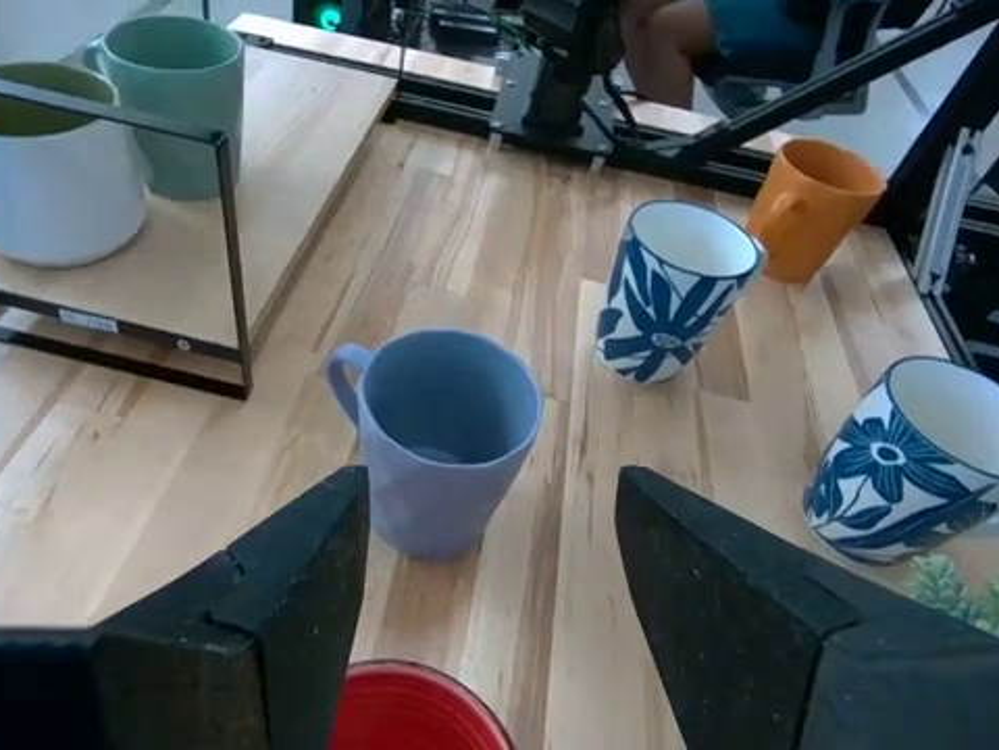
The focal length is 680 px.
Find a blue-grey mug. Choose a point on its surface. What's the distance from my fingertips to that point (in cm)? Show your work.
Where the fingertips would meet: pixel (504, 498), depth ~ 11.0 cm
Blue-grey mug: pixel (444, 398), depth ~ 37.3 cm
Ahead = object depth - fingertip depth = 37.3 - 11.0 = 26.3 cm
Right of the fingertips ~ -0.9 cm
Down from the fingertips ~ -0.9 cm
Distance = sqrt(ahead**2 + right**2 + down**2) = sqrt(26.3**2 + (-0.9)**2 + (-0.9)**2) = 26.3 cm
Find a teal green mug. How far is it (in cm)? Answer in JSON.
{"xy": [180, 84], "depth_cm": 40.3}
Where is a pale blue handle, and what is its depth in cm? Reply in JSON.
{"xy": [350, 355], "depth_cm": 35.0}
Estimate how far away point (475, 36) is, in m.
2.513
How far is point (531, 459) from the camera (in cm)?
42.6
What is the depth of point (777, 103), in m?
0.632
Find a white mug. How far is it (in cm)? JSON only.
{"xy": [46, 184], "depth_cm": 36.8}
